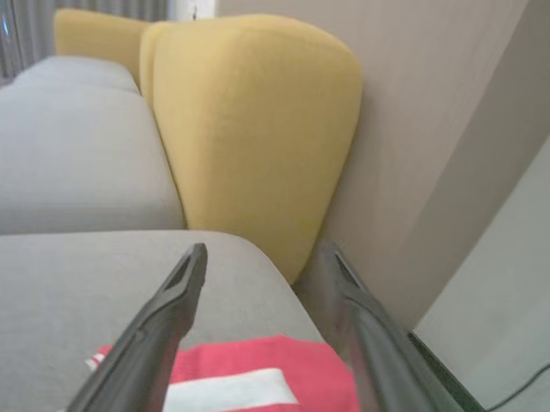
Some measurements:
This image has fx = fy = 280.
Range to the spot at pixel column 176, row 210? Use a full sentence.
=> The distance between the lens and the spot at pixel column 176, row 210 is 58.1 cm.
What's the distance to the yellow back cushion at column 258, row 114 from the camera position? Use a full sentence.
=> The distance between the lens and the yellow back cushion at column 258, row 114 is 47.7 cm.
Depth reading at the spot at pixel column 213, row 353? Use a full sentence.
=> The distance between the lens and the spot at pixel column 213, row 353 is 22.8 cm.
The yellow back cushion at column 258, row 114 to the spot at pixel column 189, row 203, how far? Use a full sentence.
=> In the real scene, the yellow back cushion at column 258, row 114 and the spot at pixel column 189, row 203 are separated by 23.8 cm, point to point.
What is the distance between the camera and the spot at pixel column 412, row 232? Use a full sentence.
=> The spot at pixel column 412, row 232 sits 51.1 cm from the camera.
Distance of the spot at pixel column 449, row 113 from the lens? Use a full sentence.
=> The distance from the camera to the spot at pixel column 449, row 113 comes out to 44.7 cm.
